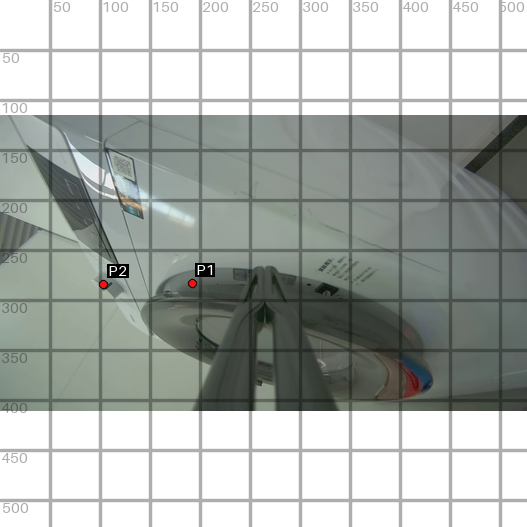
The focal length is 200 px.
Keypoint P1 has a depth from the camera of 25.6 cm.
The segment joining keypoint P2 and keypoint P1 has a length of 21.0 cm.
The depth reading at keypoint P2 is 34.8 cm.
